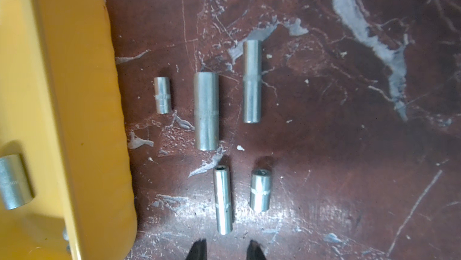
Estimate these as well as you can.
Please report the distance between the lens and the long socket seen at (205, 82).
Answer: 5.1 inches
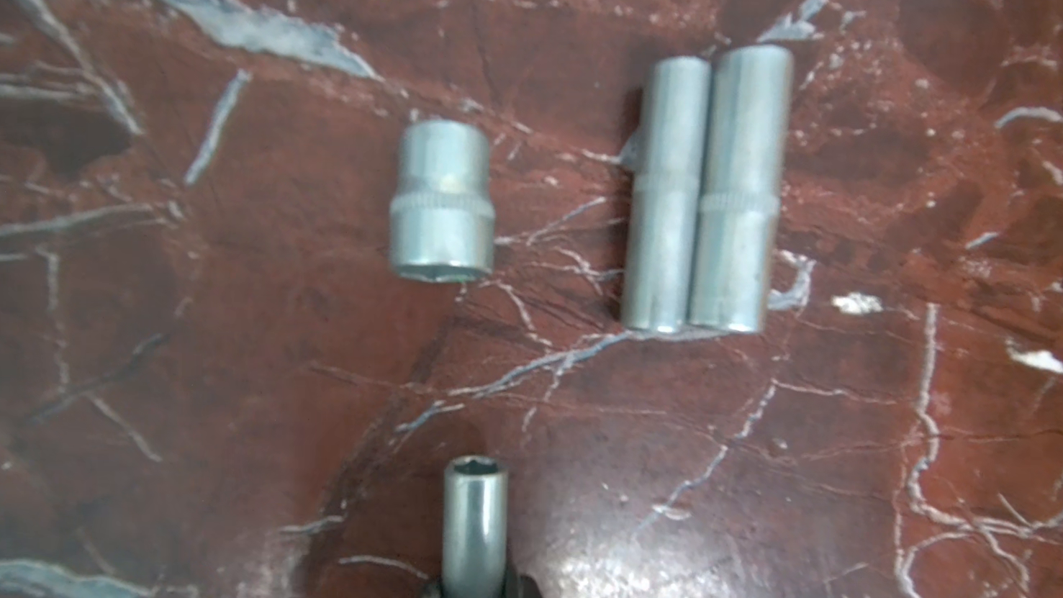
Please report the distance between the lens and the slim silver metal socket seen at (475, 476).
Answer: 3.4 inches
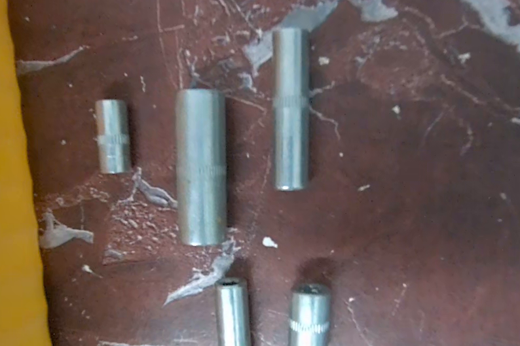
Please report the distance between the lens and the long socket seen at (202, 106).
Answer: 5.6 inches
